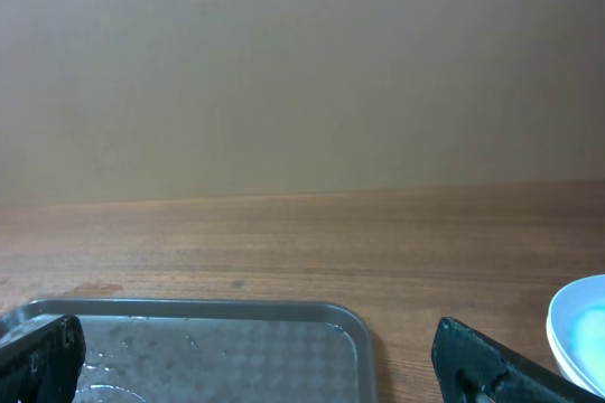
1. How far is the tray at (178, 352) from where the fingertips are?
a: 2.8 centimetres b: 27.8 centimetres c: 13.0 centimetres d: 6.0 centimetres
b
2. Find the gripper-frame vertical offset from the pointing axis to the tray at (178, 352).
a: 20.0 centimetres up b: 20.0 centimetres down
b
